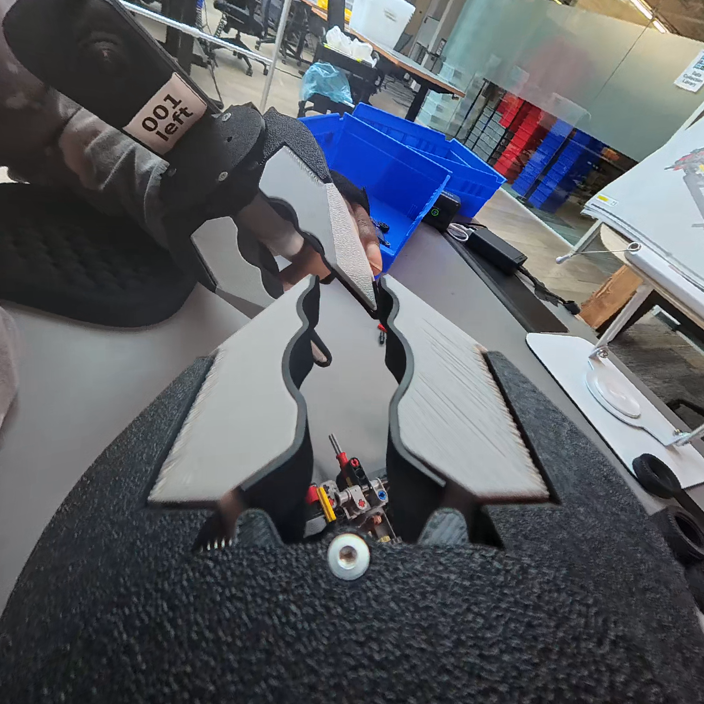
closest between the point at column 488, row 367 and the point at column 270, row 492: the point at column 270, row 492
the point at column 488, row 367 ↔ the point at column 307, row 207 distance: 11.1 cm
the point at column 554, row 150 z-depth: 410.2 cm
